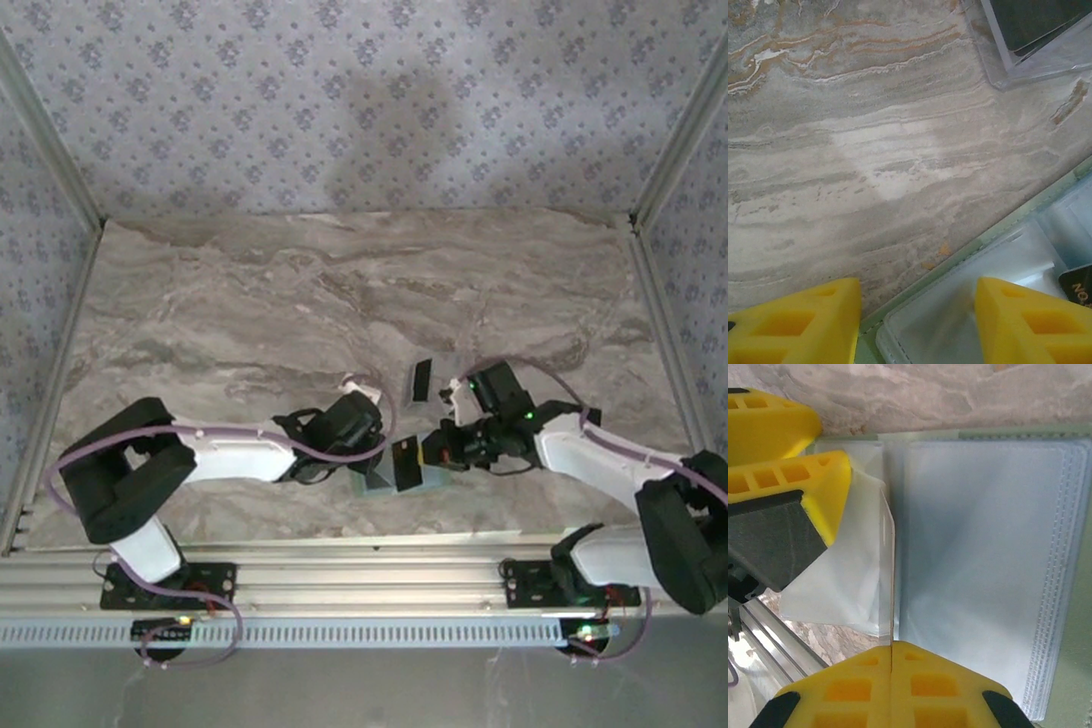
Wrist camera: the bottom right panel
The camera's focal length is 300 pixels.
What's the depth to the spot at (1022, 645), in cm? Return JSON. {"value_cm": 11.2}
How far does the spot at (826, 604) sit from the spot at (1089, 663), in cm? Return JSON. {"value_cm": 13.4}
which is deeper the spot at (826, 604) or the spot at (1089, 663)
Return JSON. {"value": "spot at (826, 604)"}
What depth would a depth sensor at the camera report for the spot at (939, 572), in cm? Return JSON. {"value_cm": 12.7}
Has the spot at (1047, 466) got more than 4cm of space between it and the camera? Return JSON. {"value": true}
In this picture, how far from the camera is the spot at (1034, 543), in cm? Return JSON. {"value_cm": 10.0}
